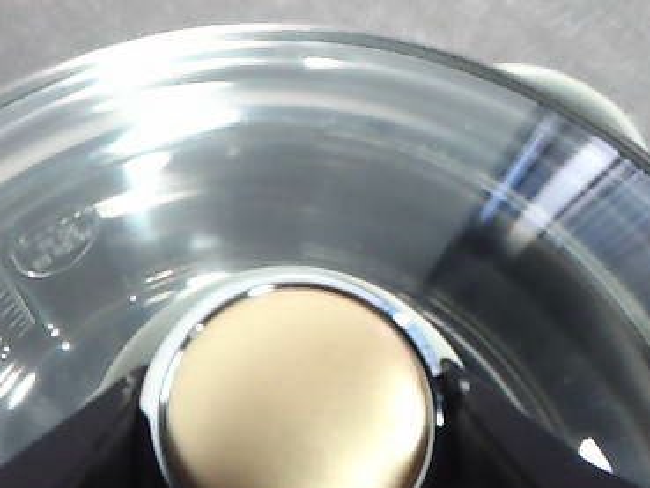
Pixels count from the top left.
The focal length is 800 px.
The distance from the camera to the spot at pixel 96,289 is 0.20 m.
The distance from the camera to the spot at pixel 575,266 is 0.19 m.
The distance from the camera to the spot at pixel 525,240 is 0.19 m.
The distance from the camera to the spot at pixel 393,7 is 0.43 m.
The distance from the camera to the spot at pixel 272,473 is 0.10 m.
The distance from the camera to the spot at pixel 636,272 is 0.18 m.
